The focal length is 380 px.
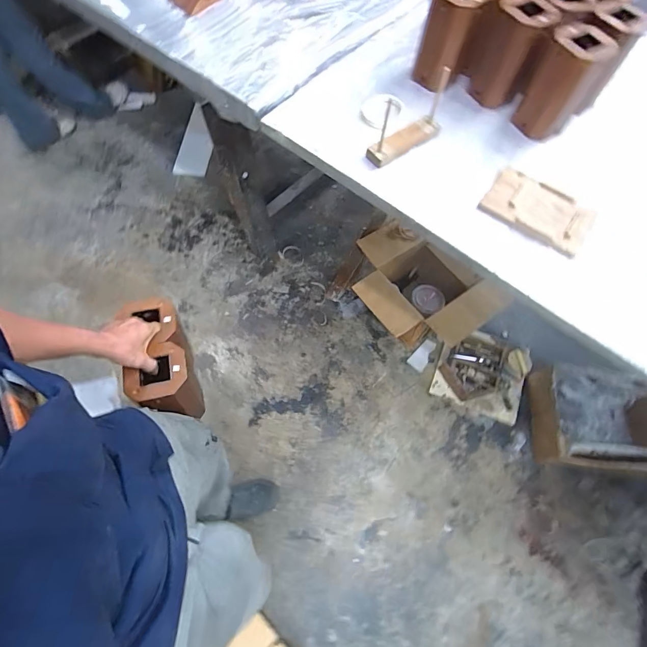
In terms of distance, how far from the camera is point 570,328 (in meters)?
0.67

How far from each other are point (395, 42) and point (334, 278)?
793 mm

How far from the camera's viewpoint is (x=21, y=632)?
0.21 meters

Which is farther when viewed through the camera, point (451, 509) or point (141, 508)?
point (451, 509)

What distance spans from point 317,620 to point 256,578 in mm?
593

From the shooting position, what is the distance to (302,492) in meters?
1.19

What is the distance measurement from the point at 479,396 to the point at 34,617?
1321 millimetres

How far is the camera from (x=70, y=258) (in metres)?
1.59

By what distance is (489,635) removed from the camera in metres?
1.06

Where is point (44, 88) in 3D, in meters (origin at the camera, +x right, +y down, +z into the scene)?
(-1.393, -1.172, 1.889)

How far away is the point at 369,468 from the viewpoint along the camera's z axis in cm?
123.3

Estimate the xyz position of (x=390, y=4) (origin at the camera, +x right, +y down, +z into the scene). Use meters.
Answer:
(0.177, -0.846, 1.004)

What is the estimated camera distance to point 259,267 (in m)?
1.55

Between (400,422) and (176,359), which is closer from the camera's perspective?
(176,359)

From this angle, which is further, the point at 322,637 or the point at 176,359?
the point at 322,637

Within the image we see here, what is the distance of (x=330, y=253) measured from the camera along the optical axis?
164.7 centimetres

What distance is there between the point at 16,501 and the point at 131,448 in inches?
9.34

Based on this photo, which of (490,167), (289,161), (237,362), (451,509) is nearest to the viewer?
(490,167)

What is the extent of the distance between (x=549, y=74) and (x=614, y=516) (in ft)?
4.24

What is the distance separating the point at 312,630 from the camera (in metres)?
1.04

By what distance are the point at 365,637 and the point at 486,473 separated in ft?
1.95

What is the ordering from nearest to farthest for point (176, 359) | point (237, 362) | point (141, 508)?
point (141, 508) → point (176, 359) → point (237, 362)

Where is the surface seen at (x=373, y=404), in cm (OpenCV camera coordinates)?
(17.4, 28.2, 132.4)
